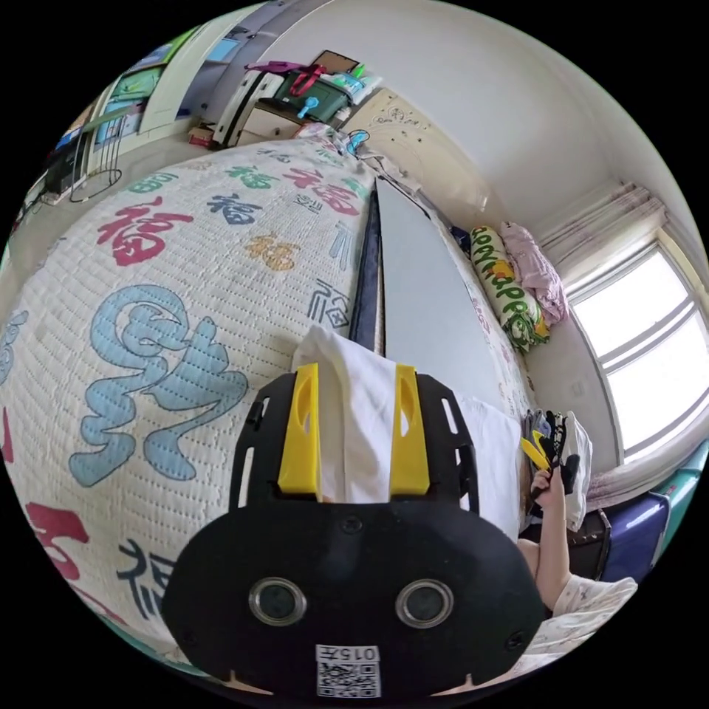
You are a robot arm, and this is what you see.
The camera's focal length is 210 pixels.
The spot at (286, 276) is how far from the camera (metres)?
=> 0.399m
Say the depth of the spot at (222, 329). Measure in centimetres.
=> 28.8cm
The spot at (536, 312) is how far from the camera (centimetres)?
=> 178.2cm
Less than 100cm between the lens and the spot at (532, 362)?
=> no
